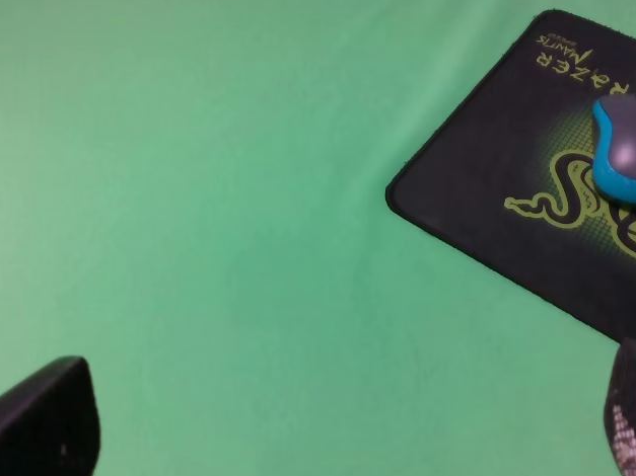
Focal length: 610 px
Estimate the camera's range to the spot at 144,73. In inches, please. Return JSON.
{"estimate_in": 19.9}
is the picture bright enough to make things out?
yes, it's lit well enough to see things clearly, though the dark shapes at the bottom corners show little detail.
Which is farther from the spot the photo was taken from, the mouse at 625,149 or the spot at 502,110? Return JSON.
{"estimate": "spot at 502,110"}
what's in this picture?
a black razer mouse pad with a blue and grey mouse on it lies on a green surface, with dark gripper fingertips poking in at the bottom corners.
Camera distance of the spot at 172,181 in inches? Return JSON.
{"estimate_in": 17.5}
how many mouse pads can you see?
there's one mouse pad.
